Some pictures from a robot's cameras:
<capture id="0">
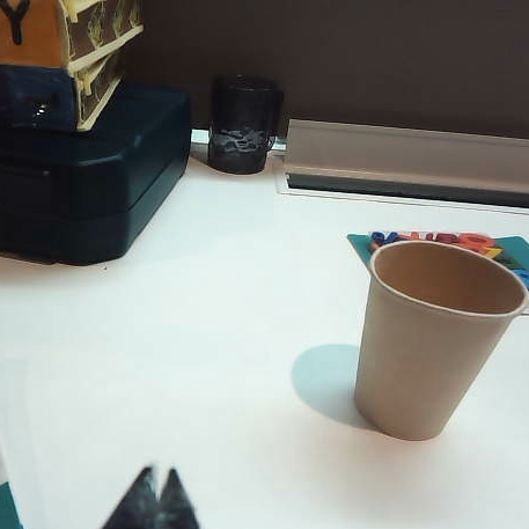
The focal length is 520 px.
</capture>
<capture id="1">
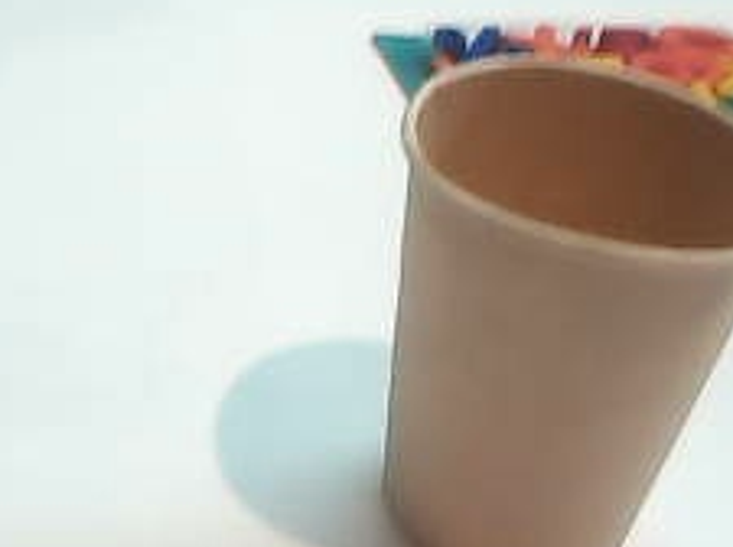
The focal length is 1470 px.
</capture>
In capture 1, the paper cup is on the right.
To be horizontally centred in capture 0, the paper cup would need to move left.
